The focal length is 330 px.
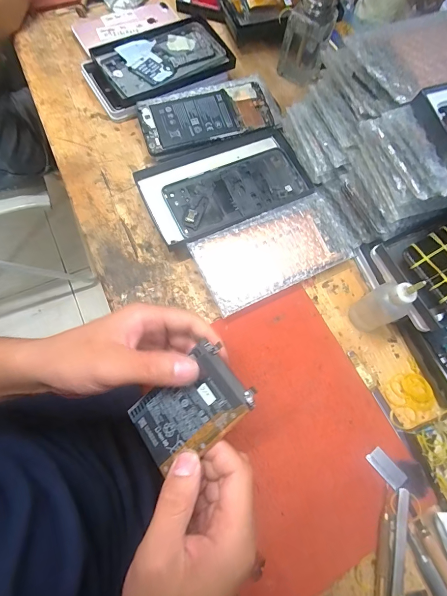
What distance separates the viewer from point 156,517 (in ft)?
0.663

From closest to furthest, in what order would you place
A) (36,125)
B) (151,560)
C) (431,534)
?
1. (151,560)
2. (431,534)
3. (36,125)

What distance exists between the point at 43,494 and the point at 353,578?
0.992 ft

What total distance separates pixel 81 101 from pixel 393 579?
63.3cm

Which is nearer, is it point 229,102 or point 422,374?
point 422,374

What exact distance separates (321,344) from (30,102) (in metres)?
0.708

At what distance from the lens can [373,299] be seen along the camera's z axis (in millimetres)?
326

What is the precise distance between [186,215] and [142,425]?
22.8cm

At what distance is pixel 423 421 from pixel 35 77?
0.641 meters

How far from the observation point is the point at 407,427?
33.5cm

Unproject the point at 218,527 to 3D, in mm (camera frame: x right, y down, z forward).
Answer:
(-3, 142, 202)

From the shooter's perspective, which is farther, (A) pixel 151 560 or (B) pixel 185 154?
(B) pixel 185 154

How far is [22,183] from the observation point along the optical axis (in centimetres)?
68.7

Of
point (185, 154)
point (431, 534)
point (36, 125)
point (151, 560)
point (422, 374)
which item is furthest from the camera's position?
point (36, 125)

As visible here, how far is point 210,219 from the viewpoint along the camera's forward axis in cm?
37.8

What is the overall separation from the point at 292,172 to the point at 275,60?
21.1 centimetres

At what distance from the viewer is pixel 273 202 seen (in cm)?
38.8

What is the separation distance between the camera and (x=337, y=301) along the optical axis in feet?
1.242

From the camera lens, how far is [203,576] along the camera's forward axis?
0.188 metres

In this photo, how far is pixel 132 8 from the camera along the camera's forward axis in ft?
1.626

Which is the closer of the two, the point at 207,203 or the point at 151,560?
the point at 151,560

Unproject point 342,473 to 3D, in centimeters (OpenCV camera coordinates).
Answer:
(11.3, 16.6, 30.8)

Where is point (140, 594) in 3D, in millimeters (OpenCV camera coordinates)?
(-48, 170, 186)
